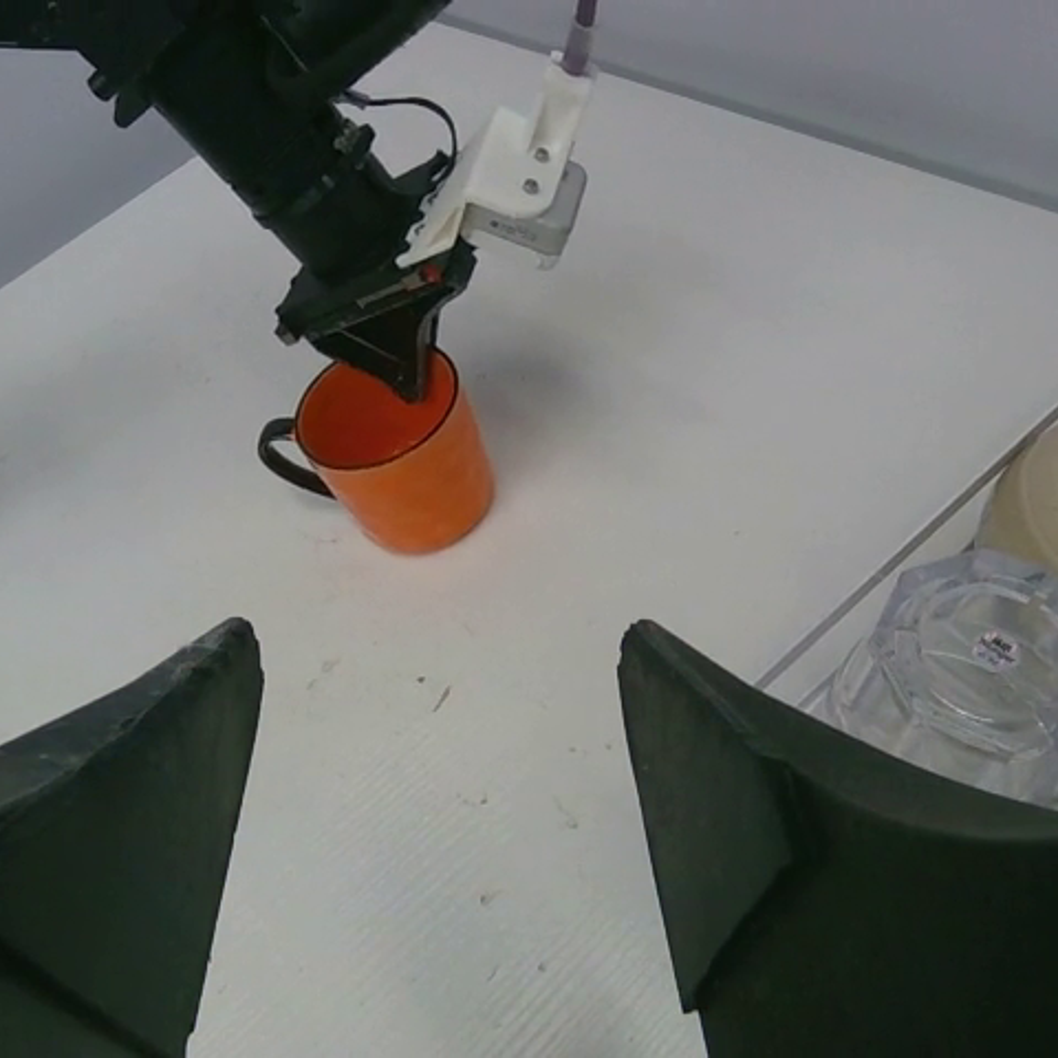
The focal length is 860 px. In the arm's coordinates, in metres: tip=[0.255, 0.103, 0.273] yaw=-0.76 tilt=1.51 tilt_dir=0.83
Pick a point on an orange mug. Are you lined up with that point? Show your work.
Orange mug: at (404, 463)
Going straight down, the gripper lands at: (600, 934)
Offset right in the picture: about -0.066 m
Offset up in the picture: about 0.199 m
Picture right, in the arm's axes = (cos(yaw), sin(yaw)) = (cos(-0.76), sin(-0.76)) = (0.725, -0.689)
Picture up, in the arm's axes = (-sin(yaw), cos(yaw)) = (0.689, 0.725)
Move = offset right * picture right + offset up * picture up = -0.066 * (0.725, -0.689) + 0.199 * (0.689, 0.725) = (0.089, 0.190) m
New position = tip + move = (0.255, 0.103) + (0.089, 0.190) = (0.344, 0.293) m
Length of the move = sqrt(0.089^2 + 0.190^2) = 0.210 m
Lined up (within 0.02 m)? 0.210 >= 0.02, so no
